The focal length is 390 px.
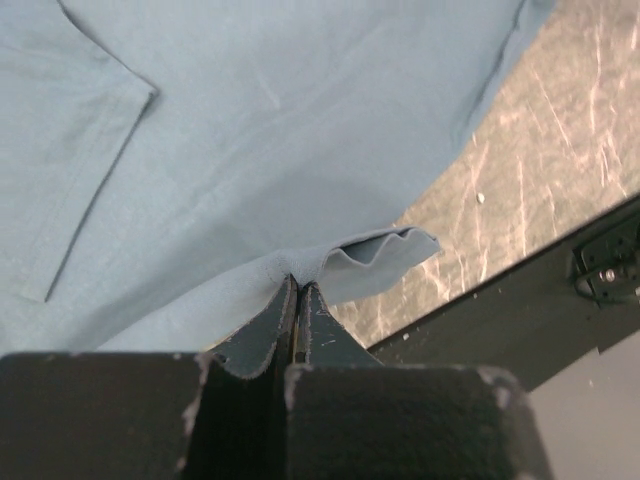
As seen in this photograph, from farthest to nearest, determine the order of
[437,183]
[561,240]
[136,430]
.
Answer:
[561,240]
[437,183]
[136,430]

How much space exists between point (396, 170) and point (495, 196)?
0.105 m

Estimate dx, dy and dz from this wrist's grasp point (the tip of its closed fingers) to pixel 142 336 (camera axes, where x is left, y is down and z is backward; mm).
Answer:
(119, 49, -127)

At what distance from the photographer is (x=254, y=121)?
1.057ft

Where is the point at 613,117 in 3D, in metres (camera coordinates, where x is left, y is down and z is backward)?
(-0.307, -0.130, -0.403)

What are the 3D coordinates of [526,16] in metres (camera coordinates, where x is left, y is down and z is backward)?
(-0.203, -0.221, -0.378)

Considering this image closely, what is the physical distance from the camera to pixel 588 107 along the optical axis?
0.396 m

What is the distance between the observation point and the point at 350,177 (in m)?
0.342

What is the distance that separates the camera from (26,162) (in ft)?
0.940

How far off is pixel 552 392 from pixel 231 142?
390 millimetres

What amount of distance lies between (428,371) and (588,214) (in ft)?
1.492

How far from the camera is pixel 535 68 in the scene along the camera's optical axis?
0.382m

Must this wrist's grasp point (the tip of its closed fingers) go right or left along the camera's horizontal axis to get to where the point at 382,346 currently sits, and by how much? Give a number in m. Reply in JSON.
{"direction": "right", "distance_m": 0.063}

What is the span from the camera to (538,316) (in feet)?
1.259

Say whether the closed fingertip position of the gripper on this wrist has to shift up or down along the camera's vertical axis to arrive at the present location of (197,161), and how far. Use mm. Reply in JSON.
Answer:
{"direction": "up", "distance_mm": 83}

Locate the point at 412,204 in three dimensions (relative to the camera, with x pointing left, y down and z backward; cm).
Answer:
(-8.5, -3.5, -35.5)

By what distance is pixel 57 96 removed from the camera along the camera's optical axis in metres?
0.291

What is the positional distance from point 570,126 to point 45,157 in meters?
0.473

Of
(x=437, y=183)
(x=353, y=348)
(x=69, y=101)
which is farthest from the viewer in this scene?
(x=437, y=183)

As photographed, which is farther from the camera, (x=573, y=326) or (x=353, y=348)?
(x=573, y=326)

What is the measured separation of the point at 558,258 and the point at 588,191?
0.257ft

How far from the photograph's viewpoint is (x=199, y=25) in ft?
1.019

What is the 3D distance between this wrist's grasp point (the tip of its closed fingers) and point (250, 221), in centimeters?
18.5

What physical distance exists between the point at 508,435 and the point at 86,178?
33.3 cm

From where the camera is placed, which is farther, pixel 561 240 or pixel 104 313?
pixel 561 240

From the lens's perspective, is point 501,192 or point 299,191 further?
point 501,192

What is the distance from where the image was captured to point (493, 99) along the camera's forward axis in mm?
371
